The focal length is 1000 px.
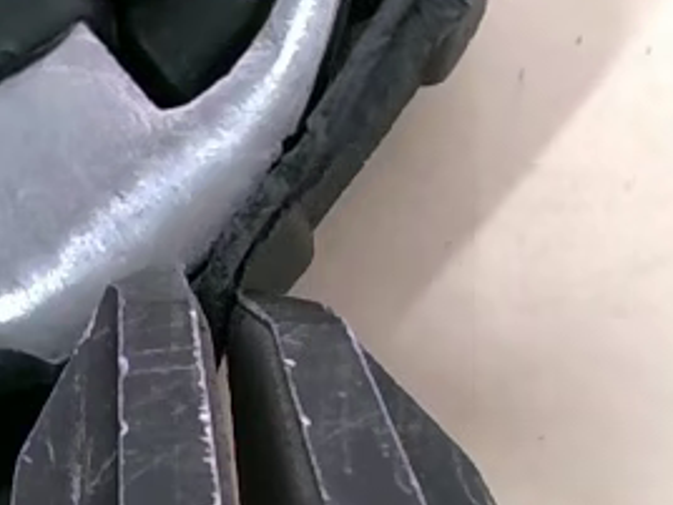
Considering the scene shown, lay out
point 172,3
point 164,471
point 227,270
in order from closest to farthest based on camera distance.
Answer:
point 164,471 → point 227,270 → point 172,3

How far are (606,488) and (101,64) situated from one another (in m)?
0.080

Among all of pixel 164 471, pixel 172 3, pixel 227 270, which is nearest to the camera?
pixel 164 471

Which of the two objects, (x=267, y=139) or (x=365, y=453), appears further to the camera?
(x=267, y=139)

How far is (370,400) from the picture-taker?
76mm

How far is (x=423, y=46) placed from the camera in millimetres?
120

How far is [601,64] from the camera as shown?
0.462ft

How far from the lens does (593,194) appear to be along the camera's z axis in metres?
0.136

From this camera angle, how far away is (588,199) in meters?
0.136

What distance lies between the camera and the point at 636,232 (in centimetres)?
13.5

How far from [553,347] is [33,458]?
0.077 meters

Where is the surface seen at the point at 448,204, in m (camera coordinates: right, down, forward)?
(0.014, -0.006, 0.135)

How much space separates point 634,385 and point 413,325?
0.027 m

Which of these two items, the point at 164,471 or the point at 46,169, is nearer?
the point at 164,471

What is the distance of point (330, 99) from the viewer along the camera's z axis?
0.369 feet

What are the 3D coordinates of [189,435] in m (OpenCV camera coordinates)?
(-0.010, 0.013, 0.069)

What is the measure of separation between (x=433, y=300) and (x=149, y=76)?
46mm

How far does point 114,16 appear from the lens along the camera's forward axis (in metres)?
0.129

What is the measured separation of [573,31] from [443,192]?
28 millimetres

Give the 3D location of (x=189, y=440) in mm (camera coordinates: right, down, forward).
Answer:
(-10, 13, 68)

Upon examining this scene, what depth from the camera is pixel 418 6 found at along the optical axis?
12.1 centimetres

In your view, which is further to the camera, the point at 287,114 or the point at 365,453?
the point at 287,114
